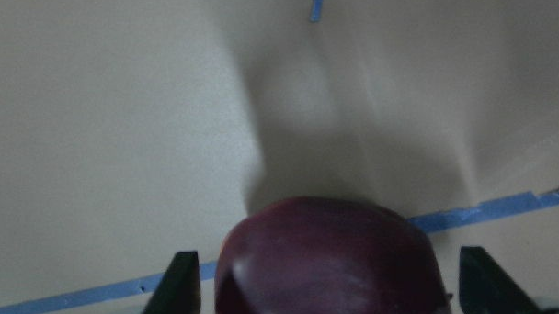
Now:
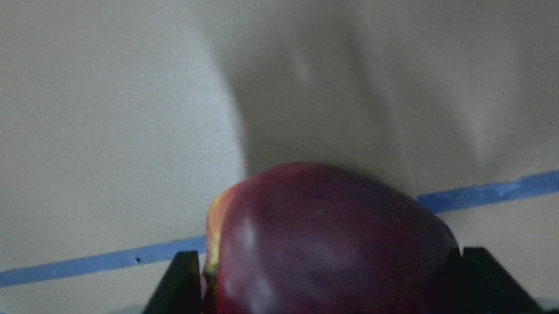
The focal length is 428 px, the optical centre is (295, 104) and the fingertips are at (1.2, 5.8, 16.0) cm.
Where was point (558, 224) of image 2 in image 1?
[518, 243]
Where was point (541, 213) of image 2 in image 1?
[502, 234]
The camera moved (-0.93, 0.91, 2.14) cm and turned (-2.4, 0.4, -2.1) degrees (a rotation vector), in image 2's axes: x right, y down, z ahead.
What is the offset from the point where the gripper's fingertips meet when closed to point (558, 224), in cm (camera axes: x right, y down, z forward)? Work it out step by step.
In image 1: (518, 243)
Lens distortion: small
With the camera's turn undone = (518, 243) rotated by (2.4, -0.4, 2.1) degrees = (507, 231)
Parallax in x = 507 - 558 = -51 px
Pixels from centre = 507 - 295 = 212 px
Depth = (focal length × move right - pixels from centre × move ahead) / parallax = (428 × (-0.93) - 212 × 2.14) / (-51) = (-398.04 - 453.68) / (-51) = -851.72 / (-51) = 16.7 cm
Right of the camera = (x - centre x) × depth / focal length = (558 - 295) × 16.7 / 428 = 10.3 cm
Down from the camera = (y - centre y) × depth / focal length = (224 - 104) × 16.7 / 428 = 4.7 cm
From the fingertips = (right, down, depth) - fingertips = (10.3, 4.7, 16.7) - (1.2, 5.8, 16.0) = (9.1, -1.1, 0.7) cm
Is that point where the fingertips would close? no
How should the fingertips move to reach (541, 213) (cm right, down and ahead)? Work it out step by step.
In image 1: (502, 234)
Lens distortion: small
With the camera's turn undone = (502, 234) rotated by (2.4, -0.4, 2.1) degrees = (491, 222)
Parallax in x = 491 - 541 = -50 px
Pixels from centre = 491 - 295 = 196 px
Depth = (focal length × move right - pixels from centre × move ahead) / parallax = (428 × (-0.93) - 196 × 2.14) / (-50) = (-398.04 - 419.44) / (-50) = -817.48 / (-50) = 16.3 cm
Right of the camera = (x - centre x) × depth / focal length = (541 - 295) × 16.3 / 428 = 9.4 cm
Down from the camera = (y - centre y) × depth / focal length = (213 - 104) × 16.3 / 428 = 4.2 cm
From the fingertips = (right, down, depth) - fingertips = (9.4, 4.2, 16.3) - (1.2, 5.8, 16.0) = (8.2, -1.6, 0.3) cm
Is that point where the fingertips would close? no
